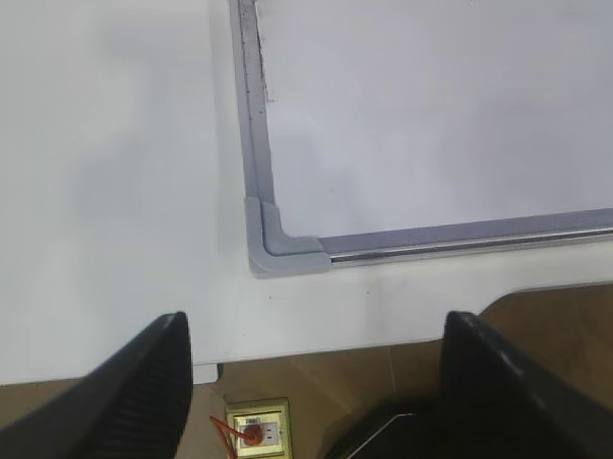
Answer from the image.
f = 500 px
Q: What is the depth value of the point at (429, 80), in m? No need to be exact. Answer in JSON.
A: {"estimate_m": 0.33}
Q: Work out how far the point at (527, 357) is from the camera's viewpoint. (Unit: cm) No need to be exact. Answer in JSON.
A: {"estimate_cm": 10}
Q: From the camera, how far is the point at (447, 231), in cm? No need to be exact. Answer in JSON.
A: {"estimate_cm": 30}
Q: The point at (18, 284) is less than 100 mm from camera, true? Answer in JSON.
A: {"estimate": false}
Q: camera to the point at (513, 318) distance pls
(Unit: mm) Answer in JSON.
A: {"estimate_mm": 300}
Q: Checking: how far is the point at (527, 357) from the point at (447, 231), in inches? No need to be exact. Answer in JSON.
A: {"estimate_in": 8}
